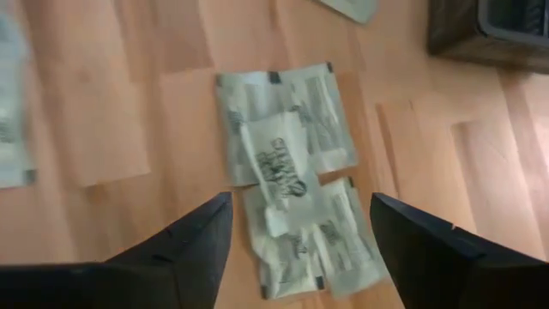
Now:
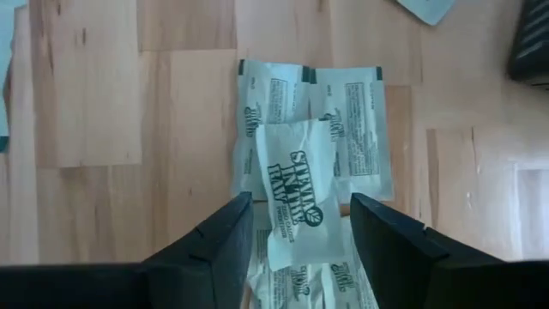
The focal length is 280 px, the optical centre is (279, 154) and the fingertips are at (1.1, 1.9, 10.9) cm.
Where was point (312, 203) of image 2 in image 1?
[296, 178]
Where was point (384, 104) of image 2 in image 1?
[338, 91]
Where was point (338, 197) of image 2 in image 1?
[315, 170]
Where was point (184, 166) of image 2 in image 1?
[186, 168]
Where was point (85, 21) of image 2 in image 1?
[82, 64]
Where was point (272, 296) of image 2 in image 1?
[278, 259]
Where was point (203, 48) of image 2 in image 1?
[185, 70]
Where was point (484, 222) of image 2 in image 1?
[432, 167]
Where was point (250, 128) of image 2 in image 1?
[235, 127]
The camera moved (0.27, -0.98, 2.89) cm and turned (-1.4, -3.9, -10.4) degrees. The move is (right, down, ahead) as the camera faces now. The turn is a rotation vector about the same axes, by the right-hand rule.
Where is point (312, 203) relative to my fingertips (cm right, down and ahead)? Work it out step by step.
Same point in image 1: (296, 178)
Lens distortion: small
Corrected for the turn = (296, 178) rotated by (1.4, 3.9, 10.4) degrees = (311, 176)
Parallax in y = 176 − 203 = -27 px
Pixels from centre = 176 − 154 = 22 px
Depth = (focal length × move down − pixels from centre × move ahead) / parallax = (280 × (-0.98) − 22 × 2.89) / (-27) = (-274.4 − 63.58) / (-27) = -337.98 / (-27) = 12.5 cm
Right of the camera = (x − centre x) × depth / focal length = (312 − 279) × 12.5 / 280 = 1.5 cm
Down from the camera = (y − centre y) × depth / focal length = (203 − 154) × 12.5 / 280 = 2.2 cm
Offset = (right, down, depth) − fingertips = (1.5, 2.2, 12.5) − (1.1, 1.9, 10.9) = (0.4, 0.3, 1.6) cm
Between the fingers? maybe
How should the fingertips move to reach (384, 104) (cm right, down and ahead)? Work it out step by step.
Same point in image 1: (338, 91)
Lens distortion: small
Corrected for the turn = (338, 91) rotated by (1.4, 3.9, 10.4) degrees = (370, 96)
Parallax in x = 370 − 384 = -14 px
Pixels from centre = 370 − 279 = 91 px
Depth = (focal length × move right − pixels from centre × move ahead) / parallax = (280 × 0.27 − 91 × 2.89) / (-14) = (75.6 − 262.99) / (-14) = -187.39 / (-14) = 13.4 cm
Right of the camera = (x − centre x) × depth / focal length = (384 − 279) × 13.4 / 280 = 5.0 cm
Down from the camera = (y − centre y) × depth / focal length = (104 − 154) × 13.4 / 280 = -2.4 cm
Offset = (right, down, depth) − fingertips = (5.0, -2.4, 13.4) − (1.1, 1.9, 10.9) = (3.9, -4.3, 2.5) cm
Between the fingers? no
